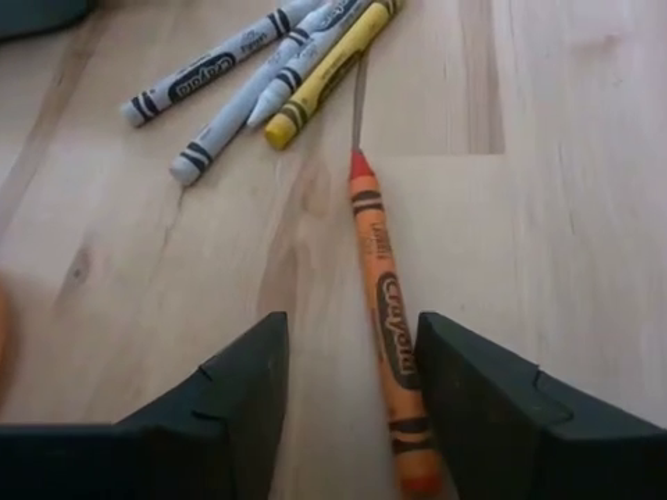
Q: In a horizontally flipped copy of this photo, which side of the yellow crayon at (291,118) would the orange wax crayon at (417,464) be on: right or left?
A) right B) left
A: B)
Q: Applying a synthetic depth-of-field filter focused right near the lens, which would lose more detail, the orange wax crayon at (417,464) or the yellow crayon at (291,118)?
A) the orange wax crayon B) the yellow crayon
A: B)
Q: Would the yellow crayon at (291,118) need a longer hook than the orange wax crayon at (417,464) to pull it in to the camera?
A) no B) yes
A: B)
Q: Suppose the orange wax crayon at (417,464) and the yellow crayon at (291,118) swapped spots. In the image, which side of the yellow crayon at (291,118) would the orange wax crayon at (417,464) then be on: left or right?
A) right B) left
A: B)
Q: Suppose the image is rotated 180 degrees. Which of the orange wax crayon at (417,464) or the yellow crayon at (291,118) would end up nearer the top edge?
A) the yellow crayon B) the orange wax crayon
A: B)
